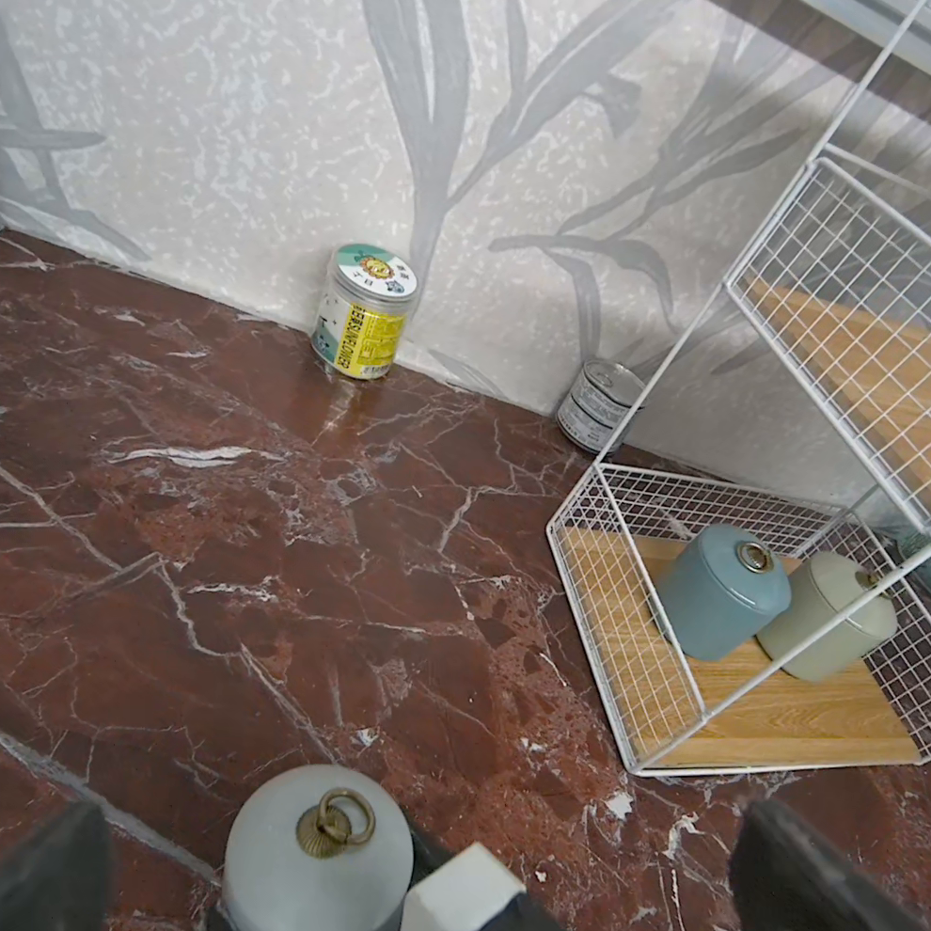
L/R of the blue-grey canister seen at [718, 587] w.r.t. gripper	right
the blue-grey canister seen at [718, 587] forward offset from fingertips along the gripper's axis	30.9 cm
